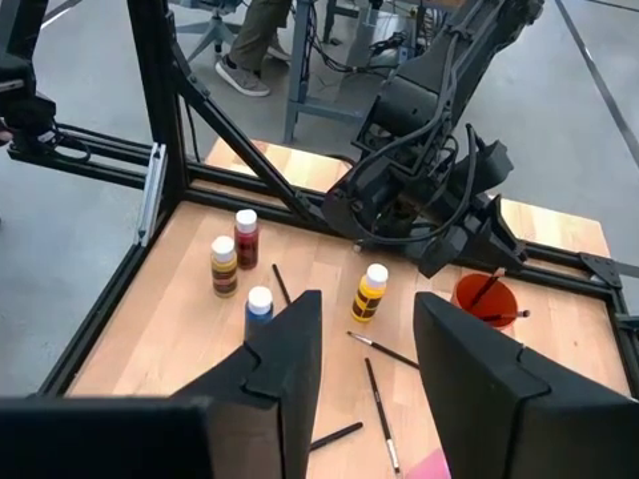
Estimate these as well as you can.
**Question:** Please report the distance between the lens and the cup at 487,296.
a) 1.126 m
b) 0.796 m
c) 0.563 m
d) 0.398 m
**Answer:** c

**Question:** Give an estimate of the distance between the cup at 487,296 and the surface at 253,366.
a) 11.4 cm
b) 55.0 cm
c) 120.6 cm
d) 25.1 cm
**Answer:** b

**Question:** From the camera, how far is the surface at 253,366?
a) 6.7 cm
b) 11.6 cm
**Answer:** a

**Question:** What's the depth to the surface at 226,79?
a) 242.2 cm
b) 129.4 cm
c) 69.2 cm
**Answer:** a

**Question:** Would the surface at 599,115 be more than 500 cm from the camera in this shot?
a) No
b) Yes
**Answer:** a

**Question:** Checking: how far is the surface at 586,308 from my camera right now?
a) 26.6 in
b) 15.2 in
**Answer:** a

